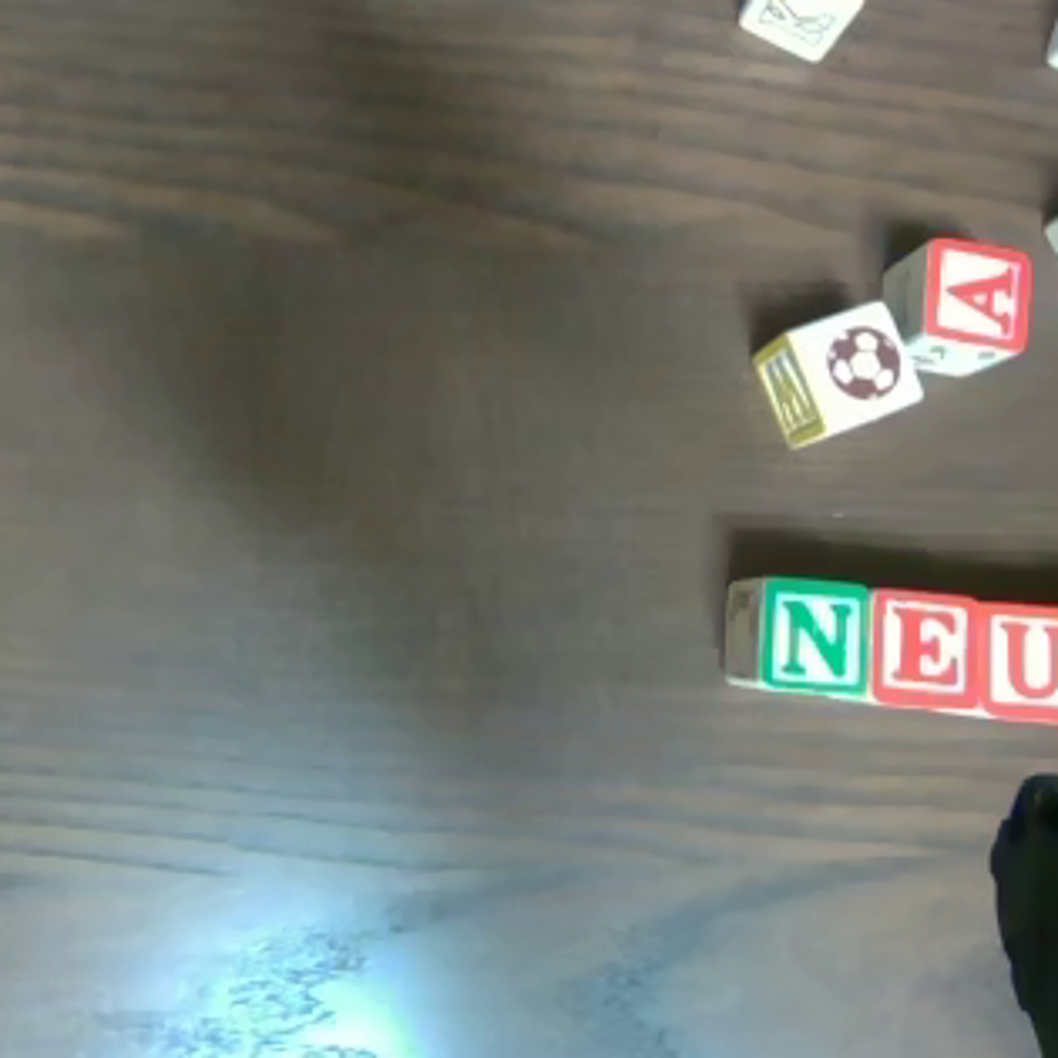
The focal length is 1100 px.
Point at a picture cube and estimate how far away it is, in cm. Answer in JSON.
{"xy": [838, 377], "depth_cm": 29.7}
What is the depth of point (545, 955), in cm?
29.6
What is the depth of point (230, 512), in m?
0.310
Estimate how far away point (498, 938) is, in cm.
29.6
